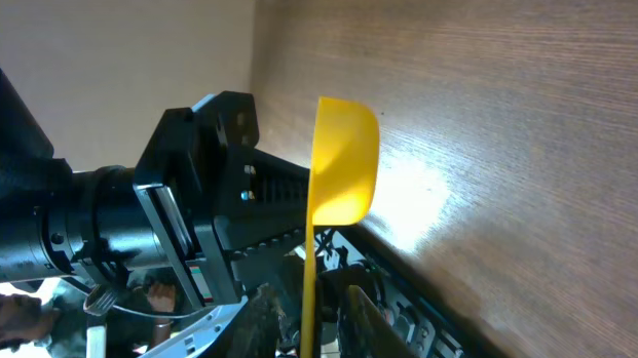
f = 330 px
(1) the depth at point column 53, row 122?
A: 0.671 m
B: 0.234 m
C: 0.333 m
D: 0.472 m
Solution: A
(2) Range to point column 37, row 22?
A: 0.377 m
B: 0.932 m
C: 1.467 m
D: 0.593 m
Solution: D
(3) So how far away from us is point column 85, row 105 in this picture?
A: 0.683 m
B: 0.145 m
C: 0.067 m
D: 0.314 m
Solution: A
(4) Depth reading at point column 191, row 87?
A: 0.760 m
B: 1.150 m
C: 1.739 m
Solution: A
